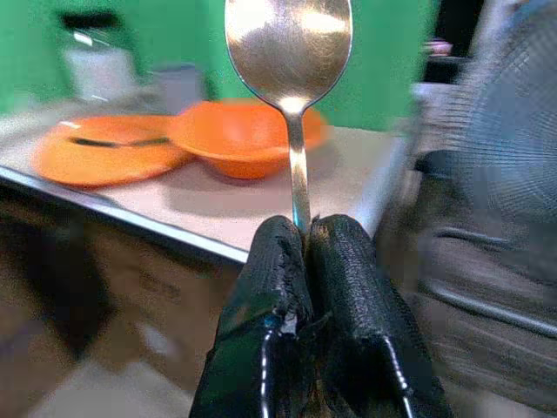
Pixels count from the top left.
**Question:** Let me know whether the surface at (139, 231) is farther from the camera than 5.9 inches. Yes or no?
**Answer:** Yes

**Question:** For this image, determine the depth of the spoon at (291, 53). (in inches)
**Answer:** 4.9 inches

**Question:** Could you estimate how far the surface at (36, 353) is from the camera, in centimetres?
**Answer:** 81.8 centimetres

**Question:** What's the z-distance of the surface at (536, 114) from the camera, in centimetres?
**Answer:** 50.7 centimetres

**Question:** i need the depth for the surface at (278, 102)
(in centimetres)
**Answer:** 12.4 centimetres

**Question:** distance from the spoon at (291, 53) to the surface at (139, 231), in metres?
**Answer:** 0.289 metres

